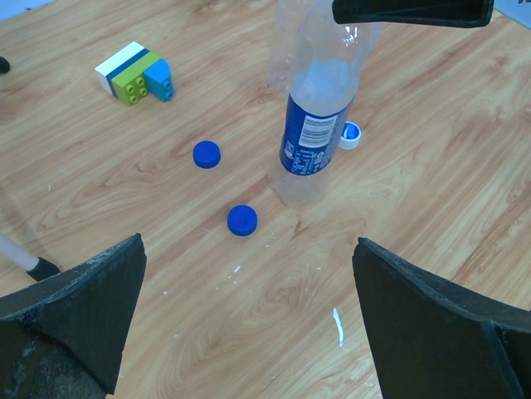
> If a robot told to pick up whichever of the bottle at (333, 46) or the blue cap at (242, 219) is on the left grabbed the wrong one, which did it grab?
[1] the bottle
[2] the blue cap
[1] the bottle
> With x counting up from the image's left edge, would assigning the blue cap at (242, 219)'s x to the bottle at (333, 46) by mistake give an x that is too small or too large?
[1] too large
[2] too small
[2] too small
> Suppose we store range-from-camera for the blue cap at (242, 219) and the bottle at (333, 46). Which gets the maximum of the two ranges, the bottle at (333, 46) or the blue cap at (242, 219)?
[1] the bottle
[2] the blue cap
[2] the blue cap
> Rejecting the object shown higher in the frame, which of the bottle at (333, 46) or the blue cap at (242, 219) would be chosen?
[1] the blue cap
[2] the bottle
[1] the blue cap
